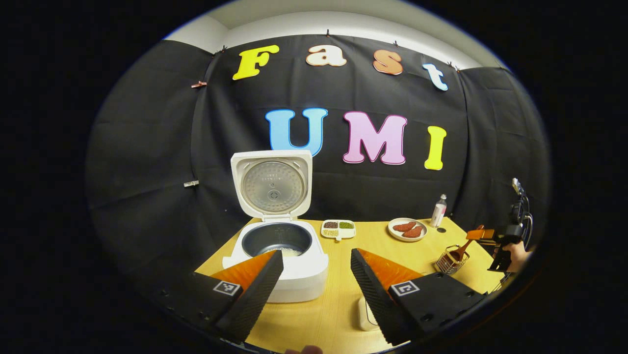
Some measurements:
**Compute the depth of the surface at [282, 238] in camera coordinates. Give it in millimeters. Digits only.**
499

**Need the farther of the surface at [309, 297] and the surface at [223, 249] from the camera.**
surface at [223, 249]

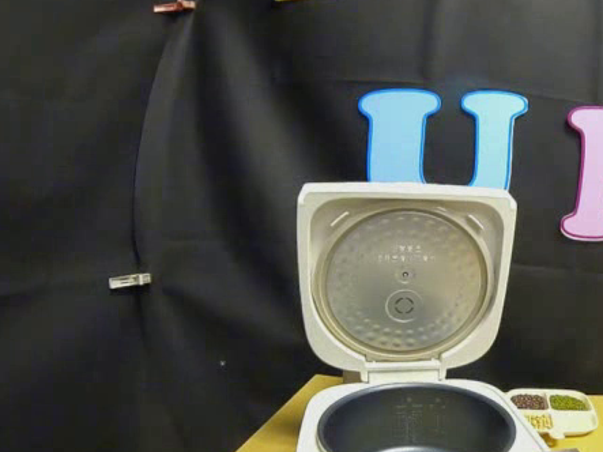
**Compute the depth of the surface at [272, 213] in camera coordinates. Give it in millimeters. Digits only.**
905

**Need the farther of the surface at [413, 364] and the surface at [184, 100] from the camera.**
surface at [184, 100]

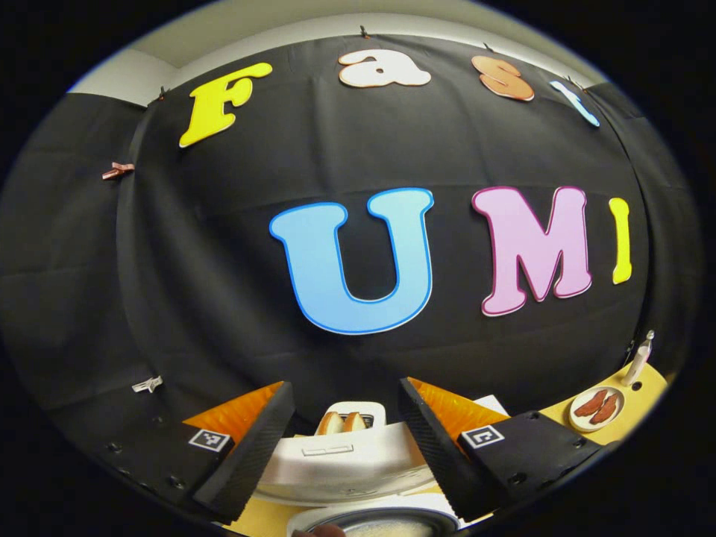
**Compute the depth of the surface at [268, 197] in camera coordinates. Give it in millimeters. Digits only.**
435

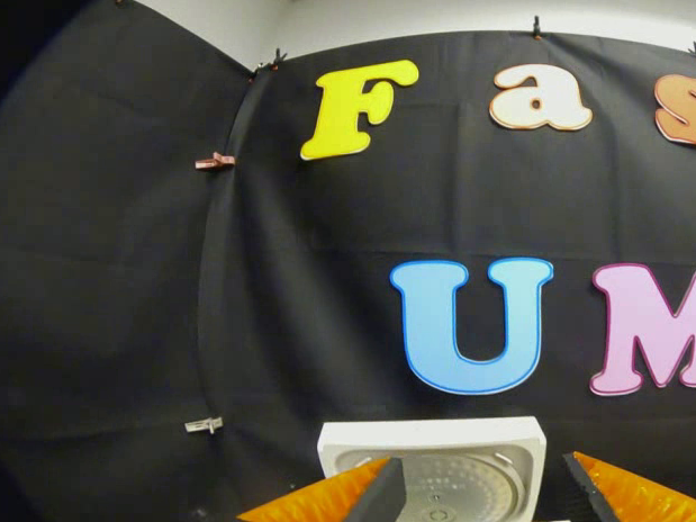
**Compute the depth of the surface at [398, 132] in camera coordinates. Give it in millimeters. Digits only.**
796

